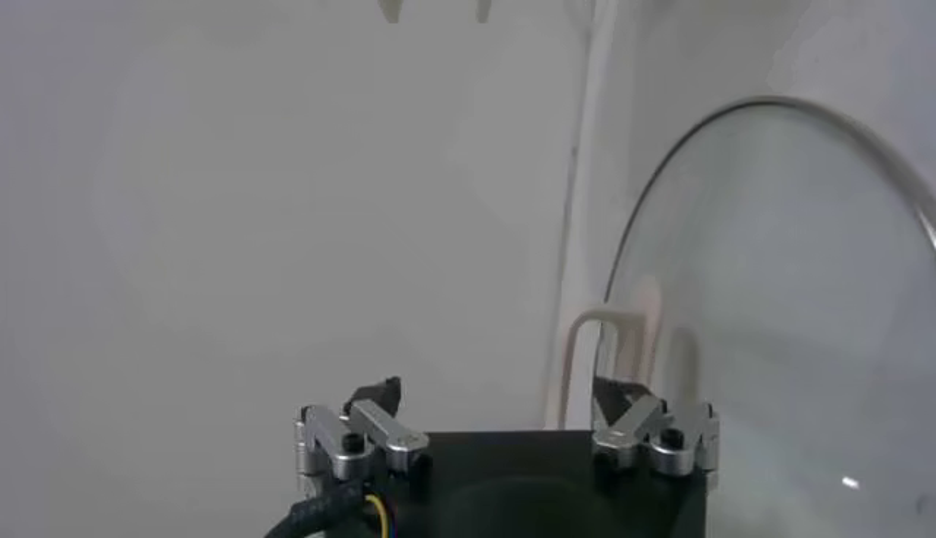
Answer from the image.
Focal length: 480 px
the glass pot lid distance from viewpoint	18.1 cm
